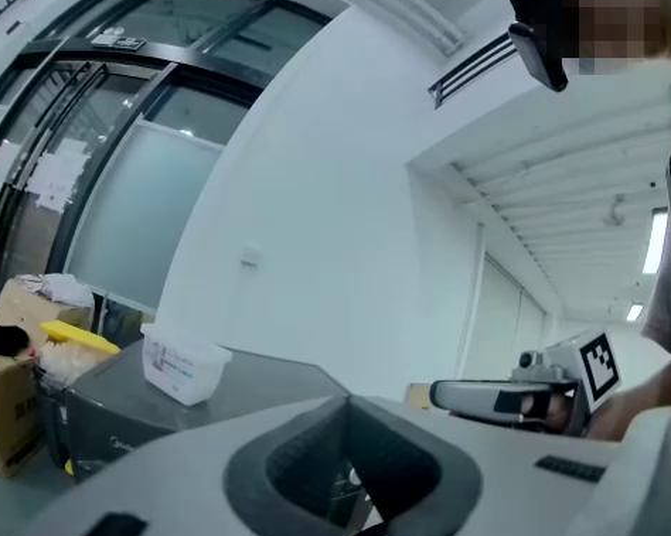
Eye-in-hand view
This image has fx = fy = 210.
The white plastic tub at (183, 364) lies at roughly 0.9 feet from the camera.
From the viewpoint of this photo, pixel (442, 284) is 5.6 feet away.
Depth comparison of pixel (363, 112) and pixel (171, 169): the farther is pixel (363, 112).
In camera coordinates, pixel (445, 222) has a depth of 5.9 feet.
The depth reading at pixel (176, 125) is 4.4 feet.
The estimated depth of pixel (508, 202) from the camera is 6.1 feet.
